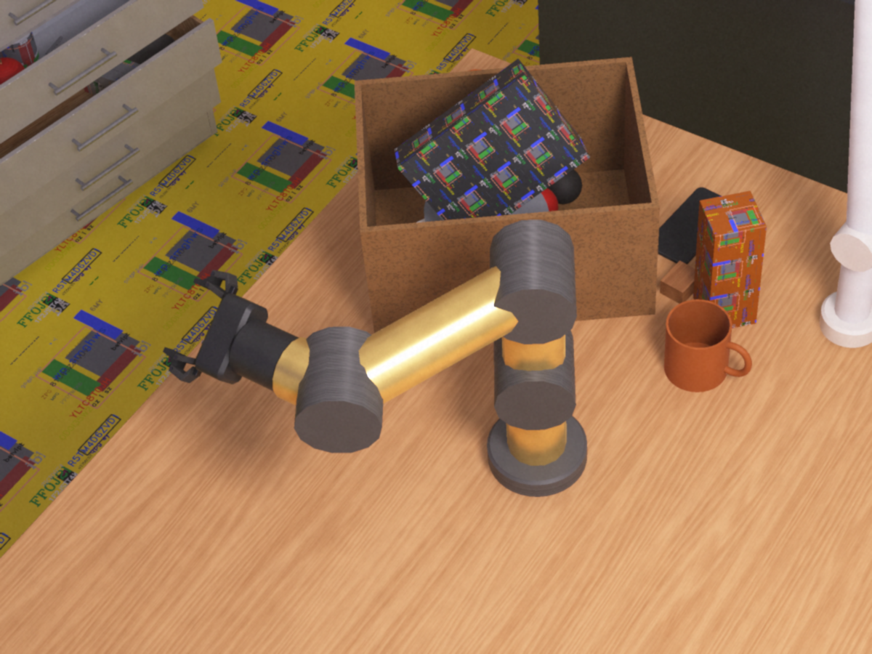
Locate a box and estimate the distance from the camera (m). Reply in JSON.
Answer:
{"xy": [730, 255], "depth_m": 2.425}

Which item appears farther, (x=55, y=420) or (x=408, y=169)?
(x=55, y=420)

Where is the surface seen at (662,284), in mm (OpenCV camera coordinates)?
(323, -61, 2579)

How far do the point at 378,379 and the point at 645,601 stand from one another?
47.4 centimetres

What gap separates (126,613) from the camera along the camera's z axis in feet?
7.58

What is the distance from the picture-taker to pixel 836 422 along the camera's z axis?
7.972 feet

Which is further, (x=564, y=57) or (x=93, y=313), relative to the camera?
(x=93, y=313)

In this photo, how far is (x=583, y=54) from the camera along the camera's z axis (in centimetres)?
316.0

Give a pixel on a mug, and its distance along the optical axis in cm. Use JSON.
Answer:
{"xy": [700, 346], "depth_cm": 252.3}

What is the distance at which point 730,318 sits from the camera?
2.44 metres

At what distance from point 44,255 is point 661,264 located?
5.931 feet

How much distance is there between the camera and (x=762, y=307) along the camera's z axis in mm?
2568

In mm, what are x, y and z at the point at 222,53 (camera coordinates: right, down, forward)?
(-517, -663, 4385)

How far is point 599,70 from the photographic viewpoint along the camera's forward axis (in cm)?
260.1

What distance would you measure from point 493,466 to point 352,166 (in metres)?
1.82

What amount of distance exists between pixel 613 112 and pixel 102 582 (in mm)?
1003

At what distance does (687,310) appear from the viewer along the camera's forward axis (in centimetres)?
247.4

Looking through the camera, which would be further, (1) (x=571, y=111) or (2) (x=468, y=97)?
(1) (x=571, y=111)

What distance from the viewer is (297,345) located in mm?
2113
